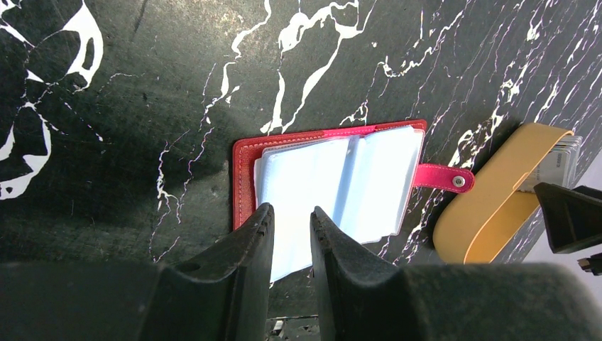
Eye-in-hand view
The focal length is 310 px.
Give me the depth of point (268, 251). Use cm. -> ~12.4cm
How far does point (542, 35) lie from the point of view of this shot in cm? -> ~28.6cm
What's the distance to point (498, 38) from the camera position in cm? -> ~24.8cm
How much deeper does point (402, 177) sit in the image than point (267, 30) in cm? -> ~9.3cm
What is the distance between the camera and point (531, 62) in cm? -> ~29.6cm
Using depth, how far is point (402, 177) from point (531, 62) in cm? -> ~19.5cm
Find the distance between point (247, 19) and the camera. Use cm. -> ~13.6cm
How far apart, point to point, are point (498, 38) and point (542, 35) in cm? -> ~8.0cm
